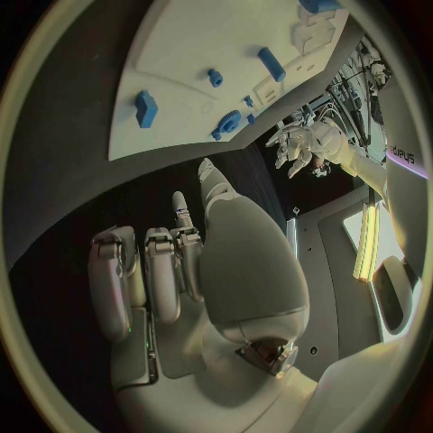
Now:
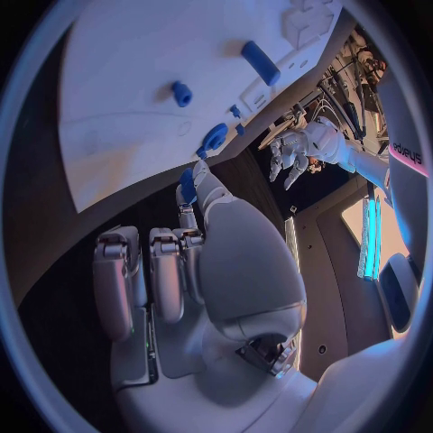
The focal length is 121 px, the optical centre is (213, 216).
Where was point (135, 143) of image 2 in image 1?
[170, 110]
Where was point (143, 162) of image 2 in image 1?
[170, 130]
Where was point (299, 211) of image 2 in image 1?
[302, 213]
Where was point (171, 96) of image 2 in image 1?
[208, 78]
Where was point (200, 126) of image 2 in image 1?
[219, 109]
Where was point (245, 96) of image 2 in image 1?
[258, 89]
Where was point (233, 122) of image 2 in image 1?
[245, 110]
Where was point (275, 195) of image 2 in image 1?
[279, 193]
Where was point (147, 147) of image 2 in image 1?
[177, 116]
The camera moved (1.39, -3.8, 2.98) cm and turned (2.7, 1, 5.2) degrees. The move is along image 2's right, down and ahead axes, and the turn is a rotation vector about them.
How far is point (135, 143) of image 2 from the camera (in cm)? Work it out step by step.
In image 1: (170, 110)
Lens distortion: too large to triangulate
Estimated depth ≈ 10.5 cm
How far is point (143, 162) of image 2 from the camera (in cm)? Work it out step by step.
In image 1: (170, 130)
Lens distortion: too large to triangulate
Estimated depth ≈ 14.5 cm
